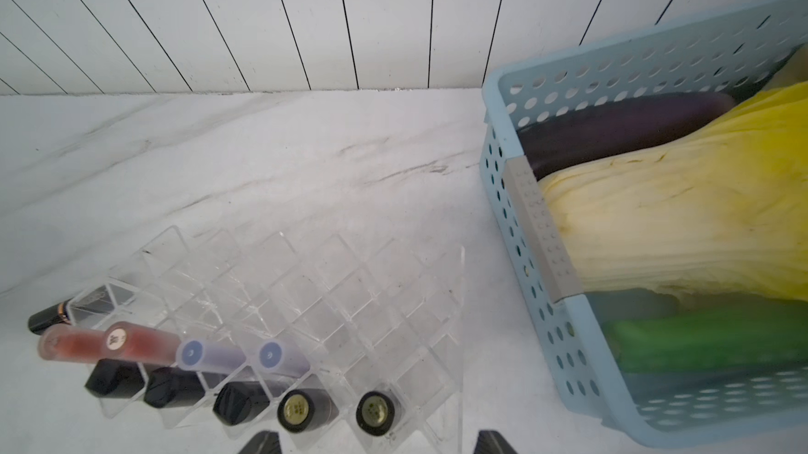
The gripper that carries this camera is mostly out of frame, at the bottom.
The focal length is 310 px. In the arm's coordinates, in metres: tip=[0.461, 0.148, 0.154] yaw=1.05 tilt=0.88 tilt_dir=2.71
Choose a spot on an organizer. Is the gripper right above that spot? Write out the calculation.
Organizer: at (721, 52)
Spot straight below the gripper: (390, 437)
Offset right in the image: about 0.231 m
Offset up in the image: about 0.224 m
Image right, in the arm's axes = (cos(yaw), sin(yaw)) = (cos(1.05), sin(1.05)) = (0.498, 0.867)
Image up, in the arm's axes = (-sin(yaw), cos(yaw)) = (-0.867, 0.498)
Move = offset right * image right + offset up * image up = 0.231 * (0.498, 0.867) + 0.224 * (-0.867, 0.498) = (-0.079, 0.312) m
New position = tip + move = (0.461, 0.148) + (-0.079, 0.312) = (0.382, 0.460) m
Length of the move = sqrt((-0.079)^2 + 0.312^2) = 0.322 m
Lined up (within 0.02 m)? 0.322 >= 0.02, so no
